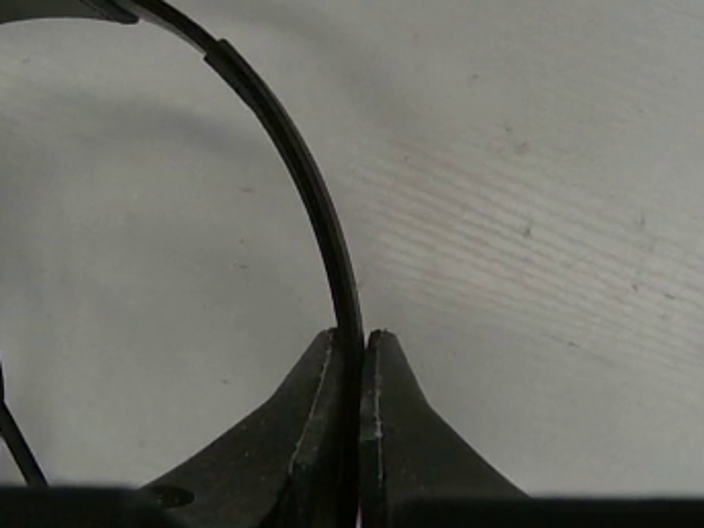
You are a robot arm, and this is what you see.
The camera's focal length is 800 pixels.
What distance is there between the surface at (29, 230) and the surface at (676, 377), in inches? 7.1in
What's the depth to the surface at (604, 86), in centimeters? 21.3cm
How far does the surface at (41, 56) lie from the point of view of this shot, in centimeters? 23.2cm
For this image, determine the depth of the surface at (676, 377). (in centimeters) 20.6cm
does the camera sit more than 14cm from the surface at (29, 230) Yes
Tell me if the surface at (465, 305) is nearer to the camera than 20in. Yes
